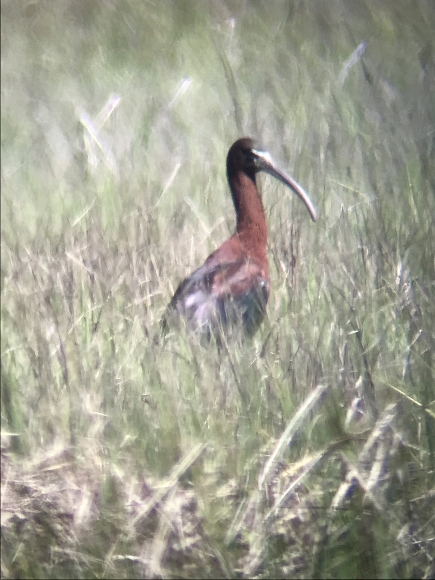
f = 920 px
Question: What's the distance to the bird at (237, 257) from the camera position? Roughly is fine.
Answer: Close to 129 cm.

